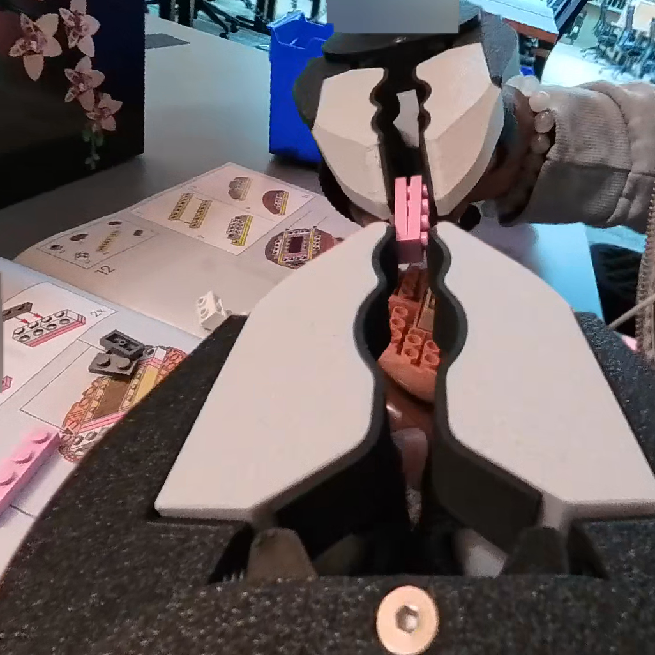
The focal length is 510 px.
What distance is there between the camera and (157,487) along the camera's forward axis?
0.243 feet

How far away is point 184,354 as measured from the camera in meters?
0.240

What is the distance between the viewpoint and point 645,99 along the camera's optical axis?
272mm

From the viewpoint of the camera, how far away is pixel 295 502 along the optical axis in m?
0.070

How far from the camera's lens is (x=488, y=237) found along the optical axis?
409 mm

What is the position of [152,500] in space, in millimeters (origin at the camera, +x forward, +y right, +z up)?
(72, -21, -21)

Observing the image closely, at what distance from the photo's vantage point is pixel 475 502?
0.235 ft

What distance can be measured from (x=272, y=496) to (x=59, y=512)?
0.026m

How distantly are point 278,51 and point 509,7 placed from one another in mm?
2117

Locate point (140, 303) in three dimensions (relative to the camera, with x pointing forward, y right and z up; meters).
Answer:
(0.277, -0.091, 0.015)

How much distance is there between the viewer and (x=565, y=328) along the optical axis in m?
0.086

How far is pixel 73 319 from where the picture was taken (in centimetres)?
24.7

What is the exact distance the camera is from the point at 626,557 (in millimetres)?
57

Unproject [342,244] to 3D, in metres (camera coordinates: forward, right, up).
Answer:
(0.115, 0.004, 0.019)
